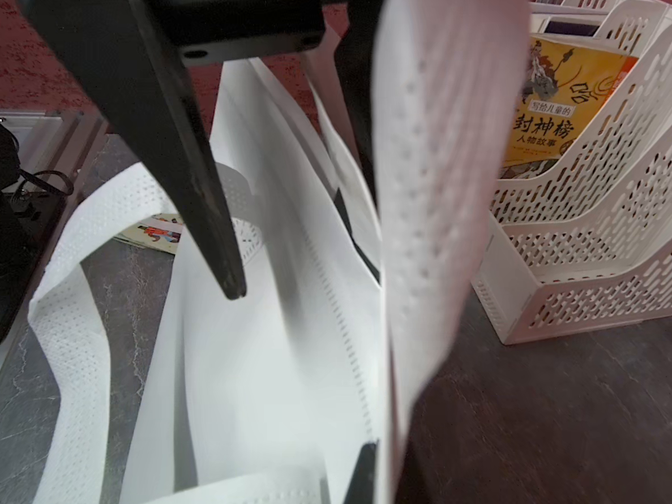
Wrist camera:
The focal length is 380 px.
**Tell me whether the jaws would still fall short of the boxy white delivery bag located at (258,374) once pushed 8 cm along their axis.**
no

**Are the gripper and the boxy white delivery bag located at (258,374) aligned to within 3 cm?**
no

